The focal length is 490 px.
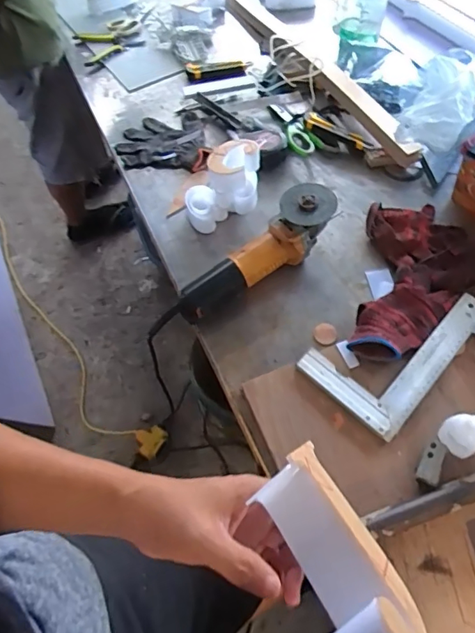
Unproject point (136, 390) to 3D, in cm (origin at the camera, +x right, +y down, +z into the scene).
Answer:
(-28.6, 20.4, 146.4)

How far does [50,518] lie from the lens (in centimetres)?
42.5

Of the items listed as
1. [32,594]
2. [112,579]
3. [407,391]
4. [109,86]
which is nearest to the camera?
[32,594]

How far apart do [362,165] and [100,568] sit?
73.9 cm

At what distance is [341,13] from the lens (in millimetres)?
1067

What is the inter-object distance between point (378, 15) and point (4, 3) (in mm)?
776

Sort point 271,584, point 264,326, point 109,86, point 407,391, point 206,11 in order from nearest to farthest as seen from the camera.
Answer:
1. point 271,584
2. point 407,391
3. point 264,326
4. point 109,86
5. point 206,11

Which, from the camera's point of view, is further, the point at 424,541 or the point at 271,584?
the point at 424,541

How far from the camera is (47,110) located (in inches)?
45.51

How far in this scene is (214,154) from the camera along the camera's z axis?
74.3 cm

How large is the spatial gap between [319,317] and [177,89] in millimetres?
614

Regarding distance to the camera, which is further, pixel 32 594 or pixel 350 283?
pixel 350 283

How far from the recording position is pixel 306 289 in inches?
30.31

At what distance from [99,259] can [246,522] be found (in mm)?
1395

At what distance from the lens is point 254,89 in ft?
3.289

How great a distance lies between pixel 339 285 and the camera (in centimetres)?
76.5

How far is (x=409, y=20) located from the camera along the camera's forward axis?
3.729 feet

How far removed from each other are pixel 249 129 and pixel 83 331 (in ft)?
2.977

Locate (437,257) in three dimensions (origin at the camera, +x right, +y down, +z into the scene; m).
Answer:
(0.316, -0.095, 0.756)

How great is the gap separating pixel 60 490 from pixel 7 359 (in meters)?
1.128

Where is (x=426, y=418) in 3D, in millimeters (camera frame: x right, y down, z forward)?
(242, 127, 638)

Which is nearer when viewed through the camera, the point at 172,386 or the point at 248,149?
the point at 248,149

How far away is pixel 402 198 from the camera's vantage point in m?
0.857
